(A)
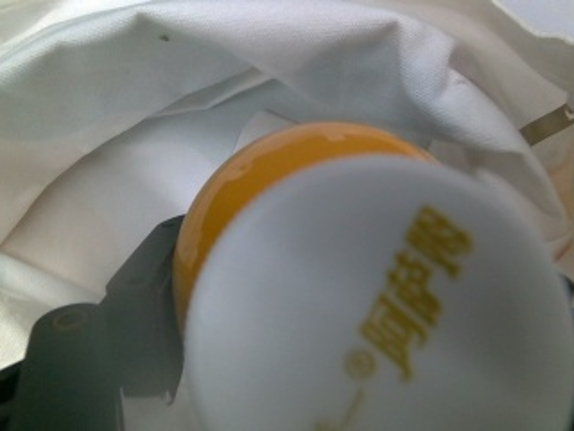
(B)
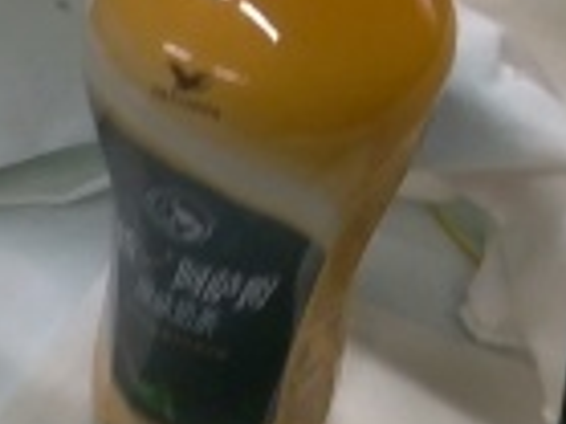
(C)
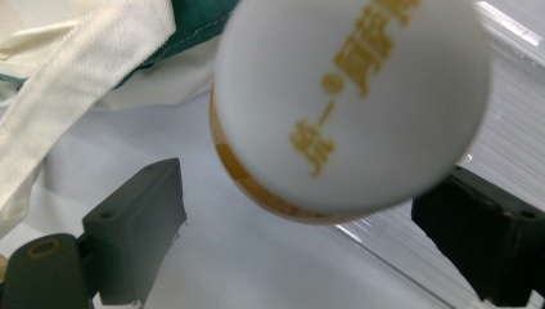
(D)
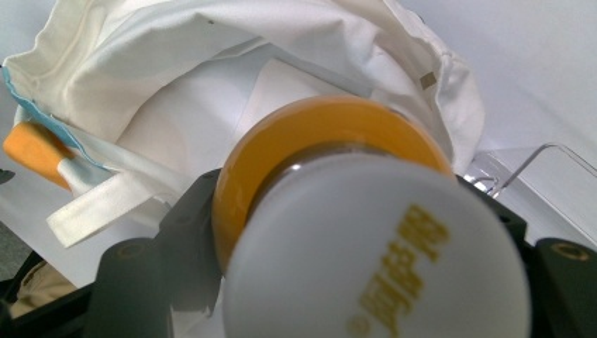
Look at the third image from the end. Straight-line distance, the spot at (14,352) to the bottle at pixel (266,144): 135 millimeters.
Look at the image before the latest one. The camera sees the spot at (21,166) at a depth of 150 millimeters.
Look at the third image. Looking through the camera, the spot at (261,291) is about 213 millimeters away.
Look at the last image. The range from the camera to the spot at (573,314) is 58 millimeters.
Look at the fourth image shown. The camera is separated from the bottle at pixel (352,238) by 60 millimeters.
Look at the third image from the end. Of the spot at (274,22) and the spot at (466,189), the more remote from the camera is the spot at (466,189).
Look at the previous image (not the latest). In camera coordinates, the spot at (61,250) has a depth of 59 millimeters.
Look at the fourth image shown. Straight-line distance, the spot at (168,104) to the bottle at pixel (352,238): 266 millimeters.
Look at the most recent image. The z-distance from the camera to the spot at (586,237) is 259 millimeters.
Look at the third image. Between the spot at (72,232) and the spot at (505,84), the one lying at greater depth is the spot at (72,232).
